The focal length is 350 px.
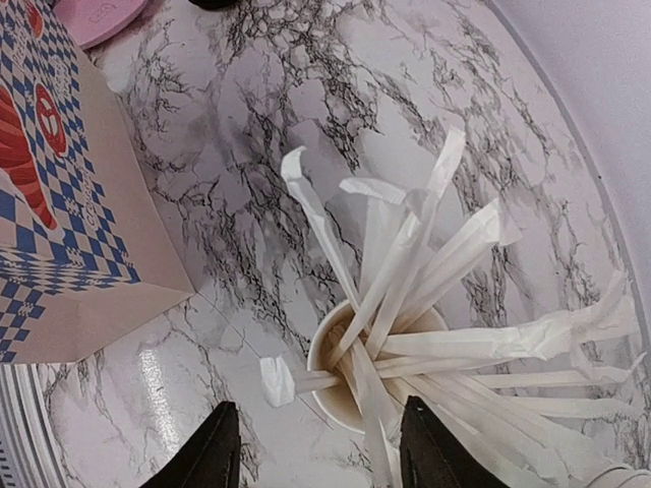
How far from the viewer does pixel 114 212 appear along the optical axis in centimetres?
21.5

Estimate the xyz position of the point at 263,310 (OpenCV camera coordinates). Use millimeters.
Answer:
(-47, 61, 303)

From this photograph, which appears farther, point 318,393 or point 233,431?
point 318,393

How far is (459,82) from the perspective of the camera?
37.9 cm

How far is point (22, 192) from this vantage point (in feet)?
0.37

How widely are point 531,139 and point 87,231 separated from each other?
454mm

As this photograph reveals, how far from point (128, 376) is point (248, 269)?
6.18 inches

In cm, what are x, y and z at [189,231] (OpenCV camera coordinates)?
(-12.1, -1.0, 31.9)

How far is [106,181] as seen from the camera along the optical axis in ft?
0.73

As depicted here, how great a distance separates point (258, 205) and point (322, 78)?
168 millimetres

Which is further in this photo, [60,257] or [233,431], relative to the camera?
[60,257]

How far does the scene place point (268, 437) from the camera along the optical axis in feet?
0.90

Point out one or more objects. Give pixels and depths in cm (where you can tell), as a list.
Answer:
- straws (462, 251)
- table (154, 390): 28.0 cm

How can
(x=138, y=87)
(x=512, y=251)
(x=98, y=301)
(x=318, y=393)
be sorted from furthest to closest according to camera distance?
1. (x=138, y=87)
2. (x=512, y=251)
3. (x=98, y=301)
4. (x=318, y=393)

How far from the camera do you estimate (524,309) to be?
313 mm

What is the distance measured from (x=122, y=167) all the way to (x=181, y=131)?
0.298 feet

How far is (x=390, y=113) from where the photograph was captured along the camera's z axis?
1.182 ft

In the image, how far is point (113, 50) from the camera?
376 millimetres
